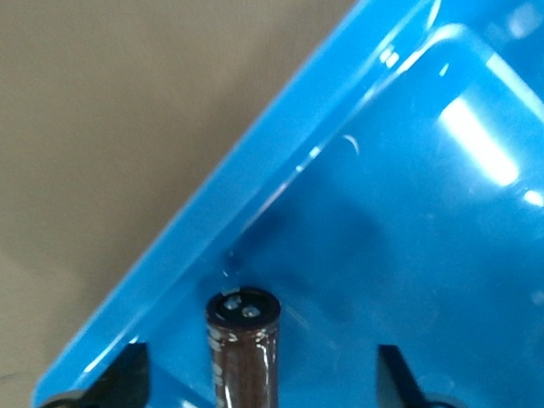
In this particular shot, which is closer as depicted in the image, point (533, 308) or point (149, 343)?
point (533, 308)

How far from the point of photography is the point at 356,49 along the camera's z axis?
0.365 feet

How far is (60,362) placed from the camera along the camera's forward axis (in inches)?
6.36

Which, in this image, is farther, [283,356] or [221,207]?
[283,356]

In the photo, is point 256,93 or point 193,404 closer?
point 256,93

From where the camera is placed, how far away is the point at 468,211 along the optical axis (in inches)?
6.03

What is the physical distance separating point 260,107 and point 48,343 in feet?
0.507

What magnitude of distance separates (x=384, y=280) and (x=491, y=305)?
4.5 cm

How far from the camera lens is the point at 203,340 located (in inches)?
7.44

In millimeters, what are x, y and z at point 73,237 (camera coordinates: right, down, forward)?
(-85, 14, 182)

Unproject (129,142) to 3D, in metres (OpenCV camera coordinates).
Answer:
(-0.055, -0.024, 0.164)

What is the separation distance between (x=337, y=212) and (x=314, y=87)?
0.058m

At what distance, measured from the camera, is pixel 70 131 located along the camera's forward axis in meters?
0.165

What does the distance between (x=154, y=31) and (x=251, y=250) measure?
0.088 metres

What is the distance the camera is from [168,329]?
0.188 meters

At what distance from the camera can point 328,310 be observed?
17.6cm

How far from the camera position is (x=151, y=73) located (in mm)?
154

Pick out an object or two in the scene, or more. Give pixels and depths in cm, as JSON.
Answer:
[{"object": "tray", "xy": [157, 274], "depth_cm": 14.3}, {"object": "capacitor", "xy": [243, 366], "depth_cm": 15.8}]
